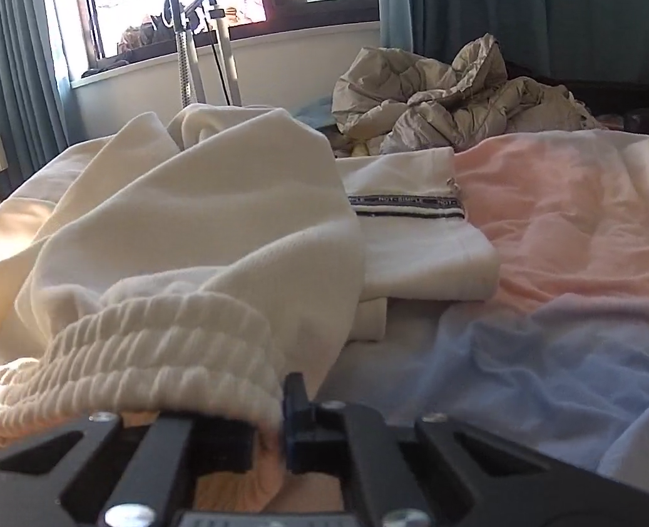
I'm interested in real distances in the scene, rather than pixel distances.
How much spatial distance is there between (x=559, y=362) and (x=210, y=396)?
0.226 meters

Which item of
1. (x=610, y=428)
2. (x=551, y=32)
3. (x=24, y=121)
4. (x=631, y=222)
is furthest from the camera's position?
(x=24, y=121)

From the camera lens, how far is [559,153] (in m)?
0.480

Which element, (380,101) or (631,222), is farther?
(380,101)

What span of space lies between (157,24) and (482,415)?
6.278ft

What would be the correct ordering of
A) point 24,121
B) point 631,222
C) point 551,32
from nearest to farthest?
1. point 631,222
2. point 551,32
3. point 24,121

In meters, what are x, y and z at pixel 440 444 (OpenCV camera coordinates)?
(0.021, 0.032, 0.077)

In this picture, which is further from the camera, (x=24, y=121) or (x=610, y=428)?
(x=24, y=121)

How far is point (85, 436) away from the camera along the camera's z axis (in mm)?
71

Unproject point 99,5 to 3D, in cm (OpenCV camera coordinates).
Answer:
(-91.5, -110.7, 159.3)

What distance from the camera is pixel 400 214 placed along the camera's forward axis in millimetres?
400

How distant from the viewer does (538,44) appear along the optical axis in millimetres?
1345

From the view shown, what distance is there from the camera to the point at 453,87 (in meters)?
1.099

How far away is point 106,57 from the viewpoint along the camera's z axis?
1.629m

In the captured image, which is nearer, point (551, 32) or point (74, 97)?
point (551, 32)

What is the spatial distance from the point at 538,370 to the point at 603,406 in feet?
0.154

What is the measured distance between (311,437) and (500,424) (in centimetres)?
15.3

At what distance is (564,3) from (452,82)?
67.2 cm

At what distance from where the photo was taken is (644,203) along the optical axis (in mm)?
406

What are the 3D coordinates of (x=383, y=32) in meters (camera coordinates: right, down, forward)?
(0.210, -0.748, 1.387)

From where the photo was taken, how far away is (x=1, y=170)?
4.849ft

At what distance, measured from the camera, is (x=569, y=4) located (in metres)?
1.292

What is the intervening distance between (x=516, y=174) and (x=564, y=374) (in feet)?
0.942
